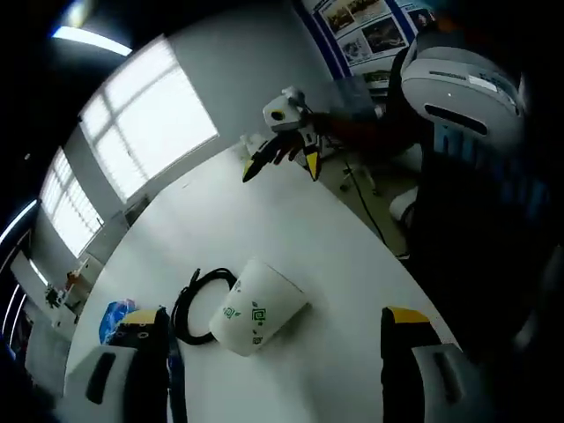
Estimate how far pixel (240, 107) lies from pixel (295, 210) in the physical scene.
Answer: 2.030 m.
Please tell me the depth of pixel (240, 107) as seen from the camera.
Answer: 1.810 m.
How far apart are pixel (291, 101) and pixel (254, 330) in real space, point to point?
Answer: 0.355 m.
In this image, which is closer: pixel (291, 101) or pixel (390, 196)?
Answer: Pixel (291, 101).
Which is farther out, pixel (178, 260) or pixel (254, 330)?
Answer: Pixel (178, 260).
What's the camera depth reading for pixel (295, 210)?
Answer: 0.341 m.
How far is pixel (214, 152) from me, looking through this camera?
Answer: 2.059 m.
